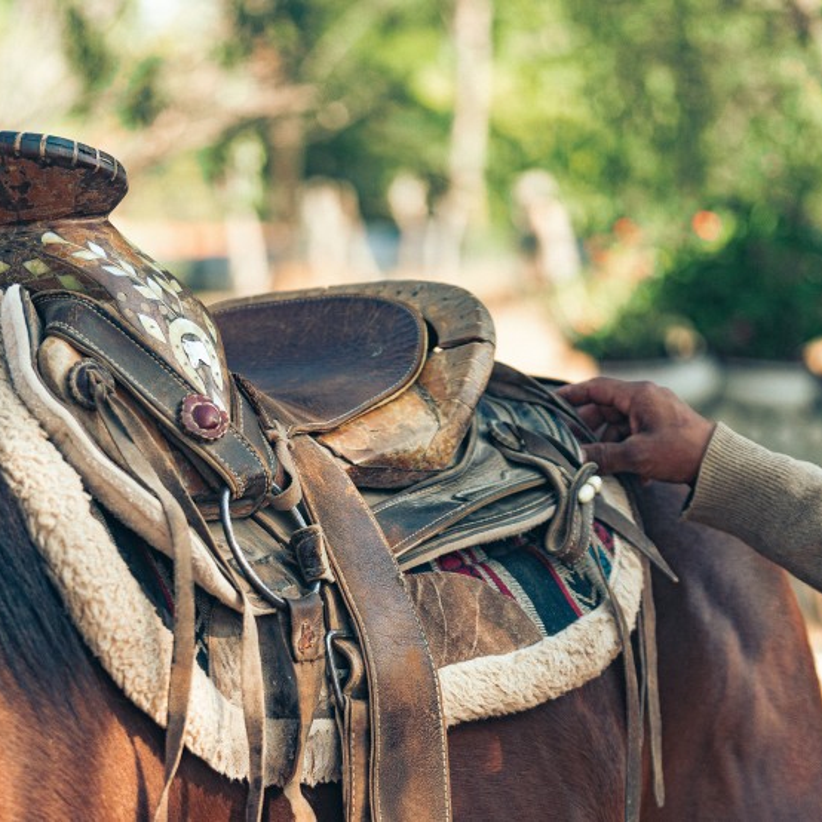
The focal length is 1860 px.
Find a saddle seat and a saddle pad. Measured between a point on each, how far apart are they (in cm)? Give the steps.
Saddle seat: at (365, 370), depth ~ 179.8 cm
Saddle pad: at (120, 591), depth ~ 136.7 cm
Difference across the image ~ 26.9 cm
Depth difference = 179.8 - 136.7 = 43.1 cm
Total distance = sqrt(difference across the image**2 + depth difference**2) = sqrt(26.9**2 + 43.1**2) = 50.8 cm
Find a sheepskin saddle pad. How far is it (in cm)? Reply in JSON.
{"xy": [401, 450], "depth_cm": 168.5}
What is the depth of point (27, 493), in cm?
137.5
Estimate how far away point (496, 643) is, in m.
1.60
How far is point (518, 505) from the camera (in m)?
1.72
